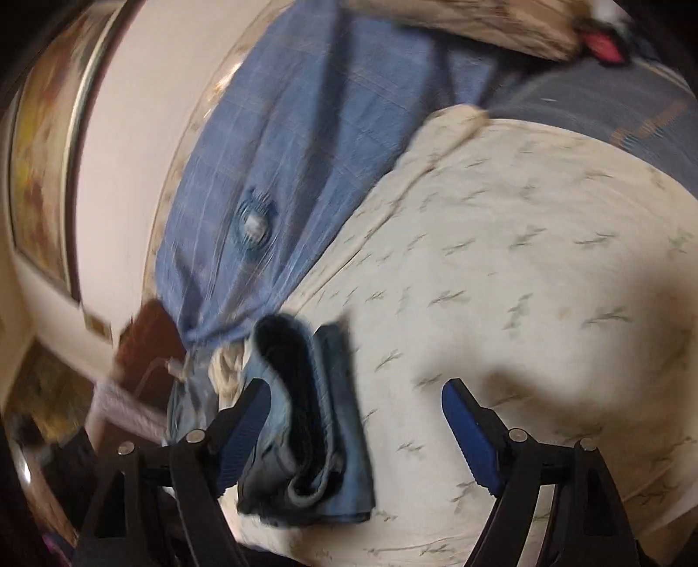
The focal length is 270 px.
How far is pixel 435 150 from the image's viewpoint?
0.299 metres

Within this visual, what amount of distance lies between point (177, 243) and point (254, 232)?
0.999ft

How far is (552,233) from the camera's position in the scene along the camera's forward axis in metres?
0.144

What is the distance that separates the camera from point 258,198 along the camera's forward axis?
1.736ft

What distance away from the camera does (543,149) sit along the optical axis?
16.7 cm

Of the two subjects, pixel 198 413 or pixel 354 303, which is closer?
pixel 354 303

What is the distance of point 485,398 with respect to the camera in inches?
5.68

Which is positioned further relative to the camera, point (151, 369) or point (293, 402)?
point (151, 369)

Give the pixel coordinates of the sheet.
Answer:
(523,261)

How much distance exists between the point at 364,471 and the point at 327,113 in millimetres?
529

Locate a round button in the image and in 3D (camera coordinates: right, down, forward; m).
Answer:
[258,227], at (-0.215, -0.175, 0.551)

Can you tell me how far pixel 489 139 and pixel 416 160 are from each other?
0.116m

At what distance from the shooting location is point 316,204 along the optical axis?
497 mm

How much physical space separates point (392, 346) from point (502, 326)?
10.1cm

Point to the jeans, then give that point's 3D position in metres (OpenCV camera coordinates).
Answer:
(305, 428), at (-0.043, 0.105, 0.213)

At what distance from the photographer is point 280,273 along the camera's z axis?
592mm

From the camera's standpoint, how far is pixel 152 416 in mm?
761

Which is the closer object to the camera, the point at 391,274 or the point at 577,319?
the point at 577,319

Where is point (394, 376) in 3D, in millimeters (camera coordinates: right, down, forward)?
(32, 58, 214)

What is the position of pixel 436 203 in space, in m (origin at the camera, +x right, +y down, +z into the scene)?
(0.089, -0.112, 0.267)

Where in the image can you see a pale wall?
(130, 153)
